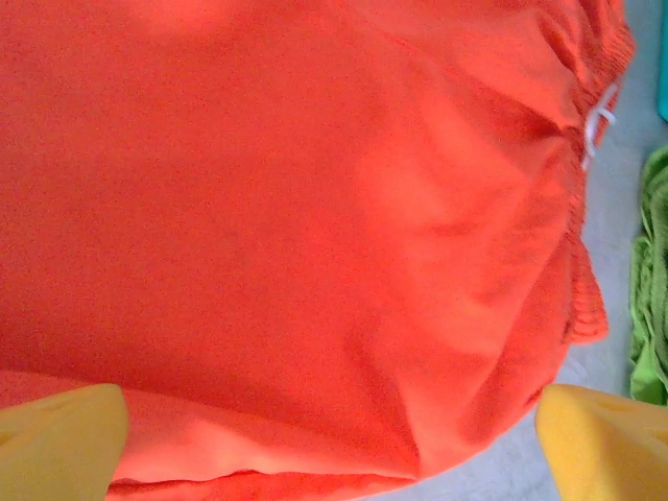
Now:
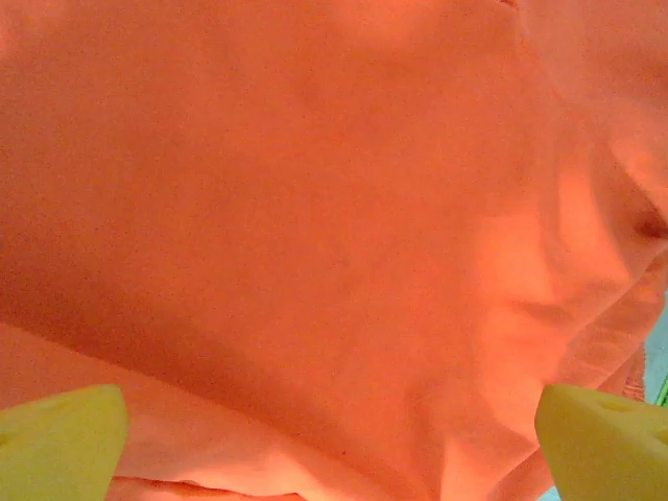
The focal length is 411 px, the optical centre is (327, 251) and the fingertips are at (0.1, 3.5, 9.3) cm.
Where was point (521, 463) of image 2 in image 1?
[488, 383]
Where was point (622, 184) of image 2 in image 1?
[484, 94]
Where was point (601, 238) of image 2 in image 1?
[480, 146]
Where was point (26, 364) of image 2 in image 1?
out of view
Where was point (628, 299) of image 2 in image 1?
[534, 196]
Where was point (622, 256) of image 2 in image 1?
[512, 159]
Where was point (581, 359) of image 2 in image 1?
[506, 263]
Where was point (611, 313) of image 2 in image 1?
[520, 214]
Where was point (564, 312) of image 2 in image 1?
[471, 224]
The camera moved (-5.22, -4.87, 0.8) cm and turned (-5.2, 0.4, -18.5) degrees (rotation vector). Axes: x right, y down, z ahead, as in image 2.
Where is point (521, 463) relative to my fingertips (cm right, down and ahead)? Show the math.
Match in image 1: (488, 383)
Lens distortion: small
Without the rotation = (488, 383) rotated by (5.2, -0.4, 18.5) degrees = (437, 385)
Parallax in x = 437 − 521 = -84 px
Pixels from centre = 437 − 327 = 110 px
Depth = (focal length × move right − pixels from centre × move ahead) ÷ parallax = (411 × (-5.22) − 110 × 0.8) ÷ (-84) = (-2145.42 − 88) ÷ (-84) = -2233.42 ÷ (-84) = 26.6 cm
Right of the camera ≈ 12.7 cm
Down from the camera ≈ 13.9 cm
From the fingertips = (right, down, depth) − fingertips = (12.7, 13.9, 26.6) − (0.1, 3.5, 9.3) = (12.6, 10.4, 17.3) cm
Would closing now pinch that exact spot? no
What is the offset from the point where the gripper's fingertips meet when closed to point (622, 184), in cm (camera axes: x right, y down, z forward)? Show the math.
Match in image 1: (484, 94)
Lens distortion: small
Without the rotation = (484, 94) rotated by (5.2, -0.4, 18.5) degrees = (535, 111)
Parallax in x = 535 − 622 = -87 px
Pixels from centre = 535 − 327 = 208 px
Depth = (focal length × move right − pixels from centre × move ahead) ÷ parallax = (411 × (-5.22) − 208 × 0.8) ÷ (-87) = (-2145.42 − 166.4) ÷ (-87) = -2311.82 ÷ (-87) = 26.6 cm
Right of the camera ≈ 19.3 cm
Down from the camera ≈ -4.5 cm
From the fingertips = (right, down, depth) − fingertips = (19.3, -4.5, 26.6) − (0.1, 3.5, 9.3) = (19.2, -8.0, 17.3) cm
Would closing now pinch that exact spot? no
